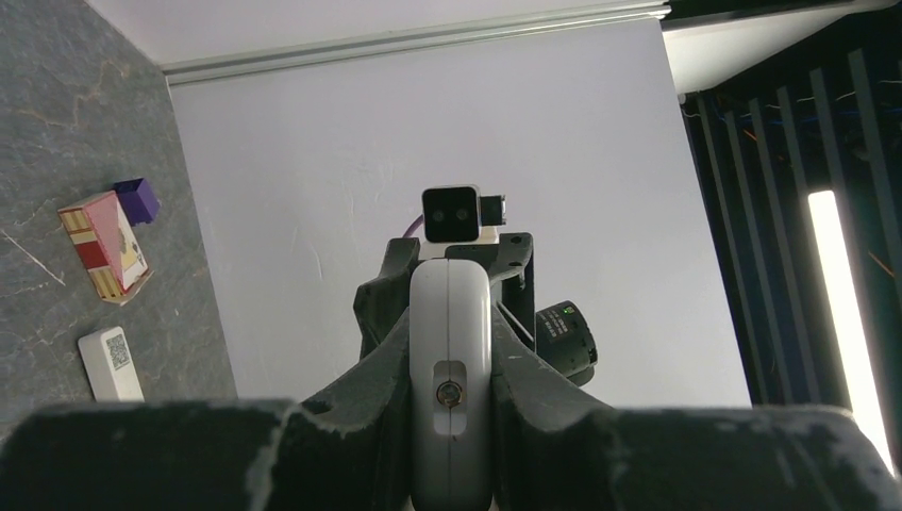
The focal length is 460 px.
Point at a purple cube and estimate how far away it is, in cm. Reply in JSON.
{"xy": [133, 191], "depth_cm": 48.6}
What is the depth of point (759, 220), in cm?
214.6
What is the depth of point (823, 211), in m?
1.765
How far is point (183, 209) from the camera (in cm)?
68.5
